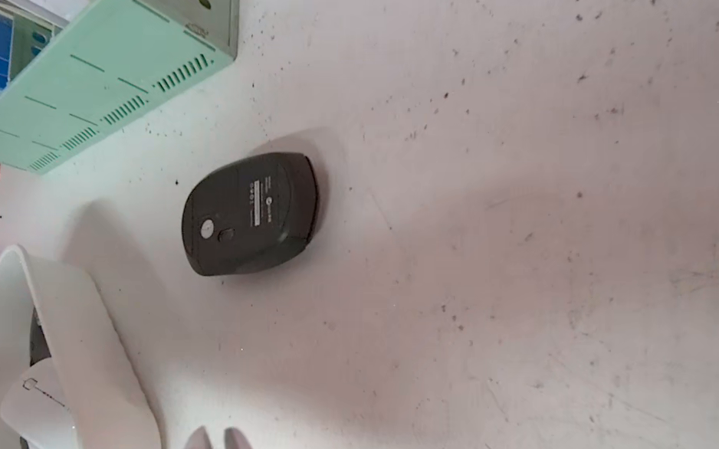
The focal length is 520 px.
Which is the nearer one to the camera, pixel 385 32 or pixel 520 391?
pixel 520 391

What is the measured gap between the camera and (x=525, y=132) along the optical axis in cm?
22.9

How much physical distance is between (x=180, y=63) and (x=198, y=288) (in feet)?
0.48

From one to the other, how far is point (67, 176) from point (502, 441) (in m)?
0.48

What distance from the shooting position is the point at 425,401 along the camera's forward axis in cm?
22.6

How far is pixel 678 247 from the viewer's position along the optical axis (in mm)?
189

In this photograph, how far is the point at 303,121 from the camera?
0.31 metres

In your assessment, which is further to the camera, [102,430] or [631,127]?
[102,430]

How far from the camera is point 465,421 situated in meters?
0.21

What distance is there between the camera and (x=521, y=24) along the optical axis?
242 millimetres

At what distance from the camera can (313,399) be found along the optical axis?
262mm

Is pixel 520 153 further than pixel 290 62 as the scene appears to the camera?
No

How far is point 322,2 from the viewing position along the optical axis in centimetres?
32.1

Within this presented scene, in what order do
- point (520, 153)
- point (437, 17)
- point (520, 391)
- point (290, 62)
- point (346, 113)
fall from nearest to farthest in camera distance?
point (520, 391), point (520, 153), point (437, 17), point (346, 113), point (290, 62)

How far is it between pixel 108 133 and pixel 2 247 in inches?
10.74

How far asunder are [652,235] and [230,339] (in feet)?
0.73

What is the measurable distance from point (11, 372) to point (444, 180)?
1.460 ft

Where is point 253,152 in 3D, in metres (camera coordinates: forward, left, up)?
(0.332, 0.070, 0.042)

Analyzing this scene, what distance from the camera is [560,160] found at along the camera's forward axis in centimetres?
21.8

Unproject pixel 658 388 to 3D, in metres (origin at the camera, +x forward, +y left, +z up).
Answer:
(0.181, -0.098, -0.052)

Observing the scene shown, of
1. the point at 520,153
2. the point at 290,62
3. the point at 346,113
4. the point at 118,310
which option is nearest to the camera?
the point at 520,153

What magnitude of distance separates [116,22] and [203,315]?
0.18m

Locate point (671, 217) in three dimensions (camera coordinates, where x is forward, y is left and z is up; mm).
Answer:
(193, -103, 0)
